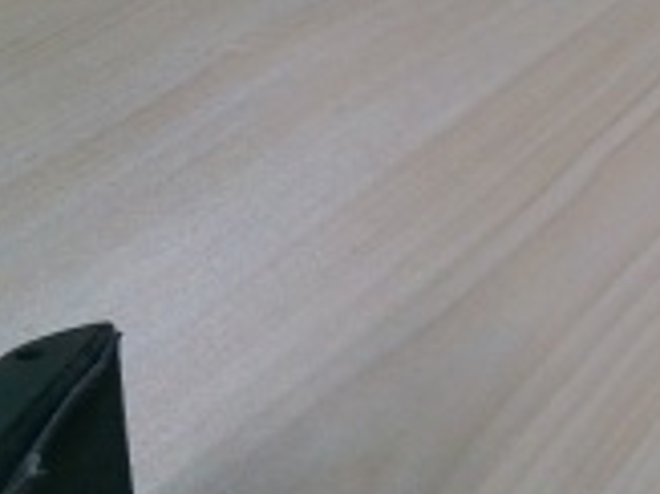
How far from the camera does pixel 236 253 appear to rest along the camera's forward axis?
154mm

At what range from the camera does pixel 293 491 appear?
135 mm

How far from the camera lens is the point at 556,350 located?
0.521 feet

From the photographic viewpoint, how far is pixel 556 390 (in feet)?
0.506

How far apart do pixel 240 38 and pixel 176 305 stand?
6.1 cm

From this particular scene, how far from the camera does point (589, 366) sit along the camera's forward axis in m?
0.158

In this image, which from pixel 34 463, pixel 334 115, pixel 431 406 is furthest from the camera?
pixel 334 115

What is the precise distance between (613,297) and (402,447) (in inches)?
2.16

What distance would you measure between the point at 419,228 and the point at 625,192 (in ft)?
0.159

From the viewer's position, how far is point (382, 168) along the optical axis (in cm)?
17.1

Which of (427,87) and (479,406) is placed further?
(427,87)

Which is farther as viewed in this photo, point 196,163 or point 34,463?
point 196,163

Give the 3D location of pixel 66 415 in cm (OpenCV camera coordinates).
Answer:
(-2.4, 1.6, 8.3)

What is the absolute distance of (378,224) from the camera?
164mm

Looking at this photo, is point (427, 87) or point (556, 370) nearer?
point (556, 370)

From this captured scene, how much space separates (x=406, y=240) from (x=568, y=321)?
0.034 meters

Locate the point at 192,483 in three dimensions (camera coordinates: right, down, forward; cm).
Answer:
(-2.1, 3.6, 13.2)

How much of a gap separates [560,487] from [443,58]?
0.093m

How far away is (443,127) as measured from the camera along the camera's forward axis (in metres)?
0.180

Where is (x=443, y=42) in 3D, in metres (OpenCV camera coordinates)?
(0.025, -0.044, 0.192)

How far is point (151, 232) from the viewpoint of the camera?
0.502ft

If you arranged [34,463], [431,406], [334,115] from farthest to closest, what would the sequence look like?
[334,115]
[431,406]
[34,463]
